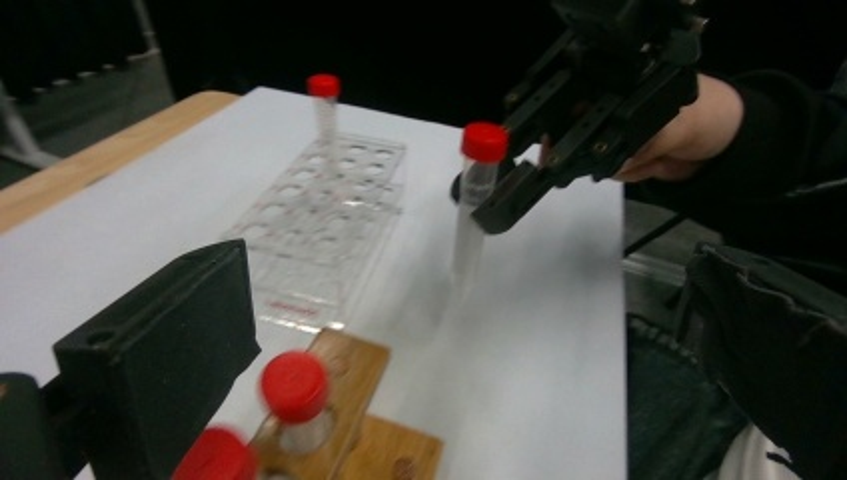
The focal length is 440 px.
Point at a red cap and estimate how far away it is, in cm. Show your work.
Position in the image: (294, 385)
Edges: (280, 355), (311, 417)
Size in the image = √((311 − 280)² + (417 − 355)²) = 69 px
Real size ≈ 2.2 cm
Distance = focal length × real size / size in the image = 440 × 2.2 / 69 = 14.0 cm
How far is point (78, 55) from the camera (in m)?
1.958
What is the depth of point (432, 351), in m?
0.302
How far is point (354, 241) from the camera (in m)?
0.279
